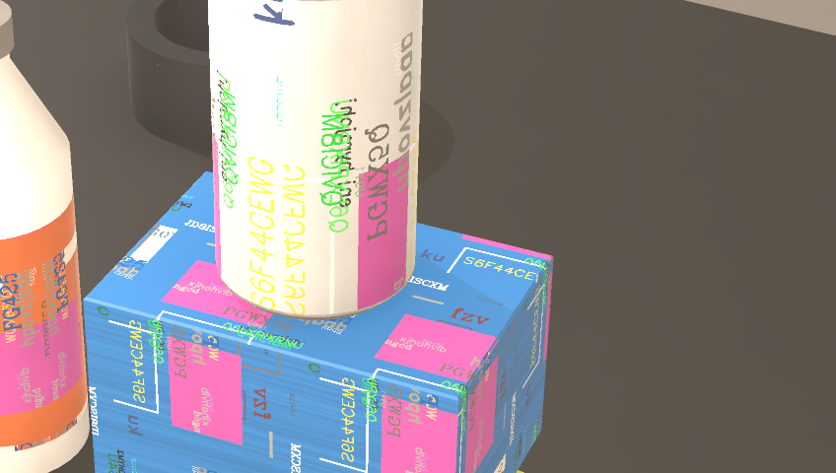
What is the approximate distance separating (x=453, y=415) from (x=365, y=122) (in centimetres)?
9.5

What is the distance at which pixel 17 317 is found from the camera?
84.1 cm

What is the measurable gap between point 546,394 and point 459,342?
239mm

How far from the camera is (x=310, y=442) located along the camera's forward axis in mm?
714

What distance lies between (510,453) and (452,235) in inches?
3.05

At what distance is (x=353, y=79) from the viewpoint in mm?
663

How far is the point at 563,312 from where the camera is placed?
3.246 ft

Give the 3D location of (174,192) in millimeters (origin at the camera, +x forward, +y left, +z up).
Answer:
(1065, 117, 21)

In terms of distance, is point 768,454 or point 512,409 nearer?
point 512,409

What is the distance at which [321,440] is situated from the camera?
71.2 cm

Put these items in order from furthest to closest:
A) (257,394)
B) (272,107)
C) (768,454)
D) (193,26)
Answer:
(193,26)
(768,454)
(257,394)
(272,107)

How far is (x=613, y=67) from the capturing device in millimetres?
1181

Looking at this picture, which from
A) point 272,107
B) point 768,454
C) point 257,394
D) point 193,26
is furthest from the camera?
point 193,26

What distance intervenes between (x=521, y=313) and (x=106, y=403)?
142 mm

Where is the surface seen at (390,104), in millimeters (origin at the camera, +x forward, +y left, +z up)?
(677, 8, 40)

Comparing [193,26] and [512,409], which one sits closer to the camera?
[512,409]

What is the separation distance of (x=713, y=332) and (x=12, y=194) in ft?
1.086

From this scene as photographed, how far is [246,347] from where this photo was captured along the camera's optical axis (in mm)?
704

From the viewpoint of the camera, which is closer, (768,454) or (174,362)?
(174,362)

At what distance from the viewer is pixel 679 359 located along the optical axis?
962 mm

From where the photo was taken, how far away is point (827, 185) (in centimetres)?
108.6

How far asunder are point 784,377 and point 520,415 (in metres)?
0.232

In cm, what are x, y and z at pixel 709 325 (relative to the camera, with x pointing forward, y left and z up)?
(98.4, -13.0, -4.0)
